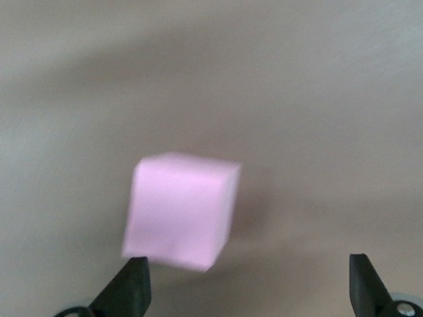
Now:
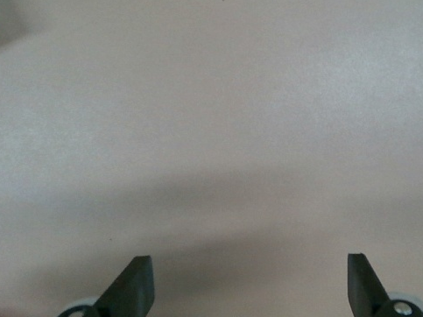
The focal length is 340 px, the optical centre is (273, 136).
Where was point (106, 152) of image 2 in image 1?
out of view
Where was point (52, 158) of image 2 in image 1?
out of view
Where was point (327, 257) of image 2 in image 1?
out of view
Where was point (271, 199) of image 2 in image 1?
out of view
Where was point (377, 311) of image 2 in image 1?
on the gripper
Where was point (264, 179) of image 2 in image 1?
out of view
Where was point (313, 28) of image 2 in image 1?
out of view
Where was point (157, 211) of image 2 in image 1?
[395, 7]
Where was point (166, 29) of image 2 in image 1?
out of view
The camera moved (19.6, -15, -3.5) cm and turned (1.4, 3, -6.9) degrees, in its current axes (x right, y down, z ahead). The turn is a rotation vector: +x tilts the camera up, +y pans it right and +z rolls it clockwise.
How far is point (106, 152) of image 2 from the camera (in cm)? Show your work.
Match in image 1: out of view, so can't triangulate
Estimated depth ≈ 30.4 cm
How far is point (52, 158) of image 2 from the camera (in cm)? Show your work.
Match in image 1: out of view, so can't triangulate
Estimated depth ≈ 30.5 cm
